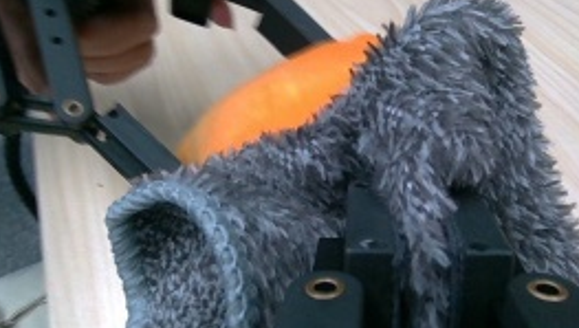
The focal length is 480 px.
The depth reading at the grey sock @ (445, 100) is 3.4 in.
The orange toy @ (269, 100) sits 5.5 in from the camera.
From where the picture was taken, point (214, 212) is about 3.6 in away.
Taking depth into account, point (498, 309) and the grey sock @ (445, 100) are 1.5 in apart.
